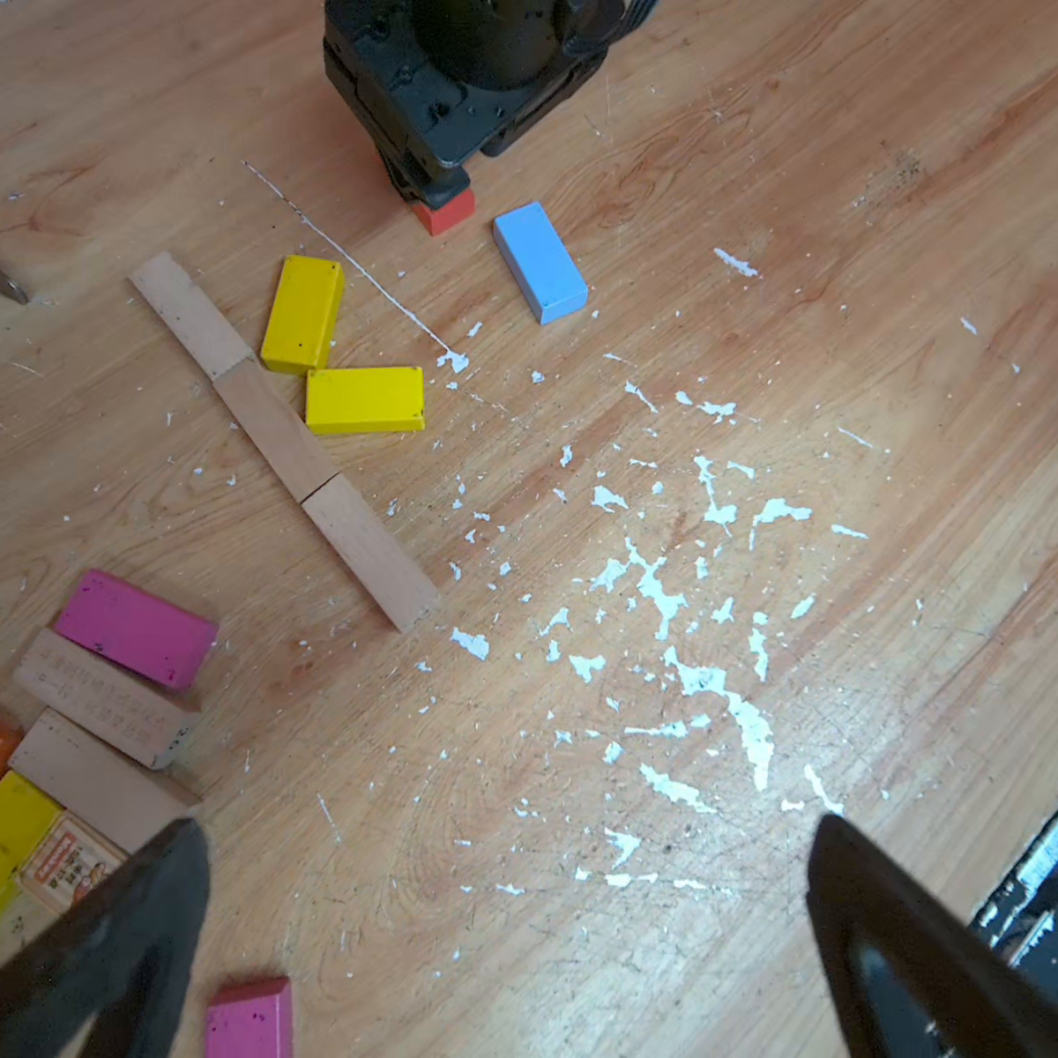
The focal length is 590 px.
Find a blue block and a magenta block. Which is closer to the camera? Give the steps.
Blue block: pixel (536, 255), depth ~ 32.5 cm
Magenta block: pixel (119, 622), depth ~ 26.1 cm
Depths: 26.1 < 32.5
Closer: magenta block
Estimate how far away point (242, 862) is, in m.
0.252
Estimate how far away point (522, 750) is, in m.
0.270
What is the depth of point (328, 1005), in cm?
24.0
